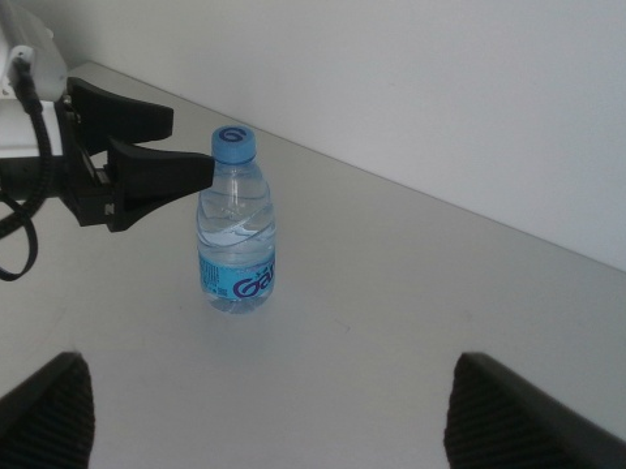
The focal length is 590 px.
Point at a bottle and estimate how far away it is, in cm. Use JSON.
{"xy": [235, 210], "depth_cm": 43.5}
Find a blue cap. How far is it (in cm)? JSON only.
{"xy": [232, 141], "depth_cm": 42.0}
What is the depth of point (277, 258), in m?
0.569
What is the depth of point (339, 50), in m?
0.596
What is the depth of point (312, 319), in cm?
51.1
